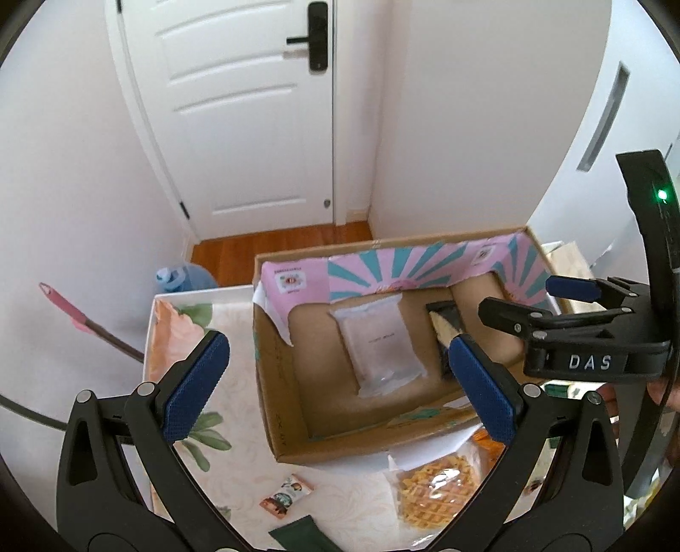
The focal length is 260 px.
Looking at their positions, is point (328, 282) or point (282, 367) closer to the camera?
point (282, 367)

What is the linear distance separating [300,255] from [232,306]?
0.14m

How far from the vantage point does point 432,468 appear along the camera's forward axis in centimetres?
18.6

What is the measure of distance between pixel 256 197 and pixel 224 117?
43.5 cm

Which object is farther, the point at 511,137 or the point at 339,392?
the point at 511,137

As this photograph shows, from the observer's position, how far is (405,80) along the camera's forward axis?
25.17 inches

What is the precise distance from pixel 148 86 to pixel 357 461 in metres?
1.15

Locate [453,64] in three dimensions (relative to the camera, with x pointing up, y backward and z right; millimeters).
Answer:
(414, -398, 239)

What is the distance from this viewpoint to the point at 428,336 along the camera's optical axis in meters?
0.28

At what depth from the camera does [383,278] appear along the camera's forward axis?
280 millimetres

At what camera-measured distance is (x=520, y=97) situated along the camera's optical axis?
267 mm

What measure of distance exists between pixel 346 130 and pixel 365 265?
0.89 m

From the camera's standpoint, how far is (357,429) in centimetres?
21.6

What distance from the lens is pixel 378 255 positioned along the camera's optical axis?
0.808 feet

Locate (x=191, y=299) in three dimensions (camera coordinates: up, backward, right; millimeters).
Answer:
(-50, -289, -186)

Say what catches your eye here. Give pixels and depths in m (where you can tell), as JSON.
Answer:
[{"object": "dark green packet", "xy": [297, 537]}, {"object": "table", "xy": [238, 458], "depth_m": 0.202}, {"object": "small snack packet", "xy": [287, 500]}, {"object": "blue water jug", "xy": [186, 276]}, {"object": "pink-tipped stick", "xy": [80, 316]}, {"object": "waffle pack", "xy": [437, 488]}]

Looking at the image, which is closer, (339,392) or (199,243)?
(339,392)

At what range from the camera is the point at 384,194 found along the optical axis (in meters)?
1.08
